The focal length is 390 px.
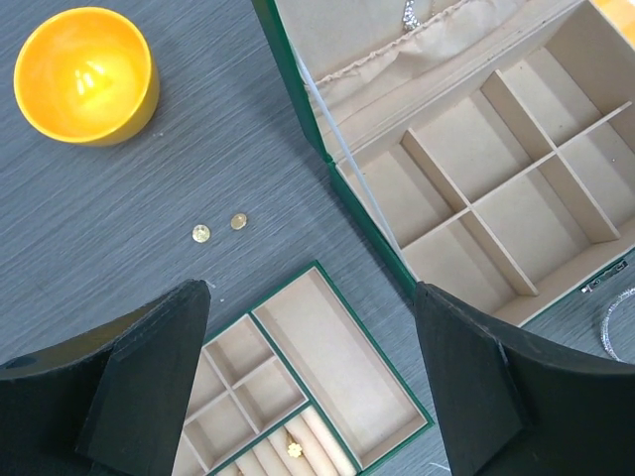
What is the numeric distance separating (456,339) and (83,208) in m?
0.353

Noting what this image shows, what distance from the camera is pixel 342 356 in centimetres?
31.8

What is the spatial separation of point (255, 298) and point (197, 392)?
0.090m

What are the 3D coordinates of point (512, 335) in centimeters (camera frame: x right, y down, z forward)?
(4.6, 2.2, 9.1)

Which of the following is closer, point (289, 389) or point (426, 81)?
point (426, 81)

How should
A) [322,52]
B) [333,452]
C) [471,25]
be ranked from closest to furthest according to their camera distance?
[322,52] < [471,25] < [333,452]

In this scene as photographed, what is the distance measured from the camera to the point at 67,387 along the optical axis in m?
0.065

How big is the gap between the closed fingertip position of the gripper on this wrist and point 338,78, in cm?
15.1

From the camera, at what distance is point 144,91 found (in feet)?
0.970

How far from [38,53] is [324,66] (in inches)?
9.74

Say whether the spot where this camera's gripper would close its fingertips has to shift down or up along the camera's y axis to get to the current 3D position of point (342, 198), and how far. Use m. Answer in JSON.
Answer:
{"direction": "up", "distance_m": 0.052}

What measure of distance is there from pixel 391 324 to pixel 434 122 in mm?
176

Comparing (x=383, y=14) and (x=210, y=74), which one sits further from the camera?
(x=210, y=74)

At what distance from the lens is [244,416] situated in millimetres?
314

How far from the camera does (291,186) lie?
341 mm

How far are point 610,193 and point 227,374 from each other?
34.8 centimetres

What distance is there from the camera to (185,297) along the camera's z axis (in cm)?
12.3

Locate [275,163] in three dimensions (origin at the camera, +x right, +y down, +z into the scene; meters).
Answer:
(-0.038, -0.068, 0.344)

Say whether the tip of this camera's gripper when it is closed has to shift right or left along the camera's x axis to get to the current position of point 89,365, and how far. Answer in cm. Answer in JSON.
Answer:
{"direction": "left", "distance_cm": 3.9}

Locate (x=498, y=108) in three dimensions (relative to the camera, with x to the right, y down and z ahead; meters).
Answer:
(0.153, -0.112, 0.328)

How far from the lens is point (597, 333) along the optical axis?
31.3 centimetres

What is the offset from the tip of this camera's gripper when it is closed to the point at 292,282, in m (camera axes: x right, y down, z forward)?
(-0.019, 0.017, 0.177)

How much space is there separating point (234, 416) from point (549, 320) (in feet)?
0.881

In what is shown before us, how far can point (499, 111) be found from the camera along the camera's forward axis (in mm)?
329

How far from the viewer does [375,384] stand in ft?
1.031

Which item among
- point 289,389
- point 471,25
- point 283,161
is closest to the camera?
point 471,25

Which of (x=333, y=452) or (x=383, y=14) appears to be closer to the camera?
(x=383, y=14)
